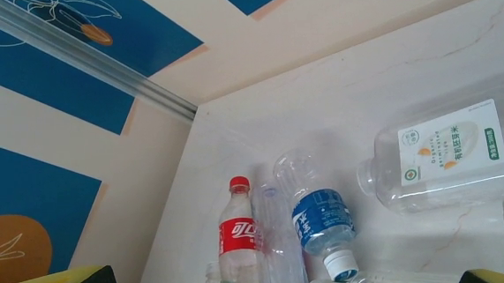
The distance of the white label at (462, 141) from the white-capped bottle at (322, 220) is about 15.2 cm.
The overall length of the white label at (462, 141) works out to 8.4 cm.
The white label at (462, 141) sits 29.1 cm from the camera.
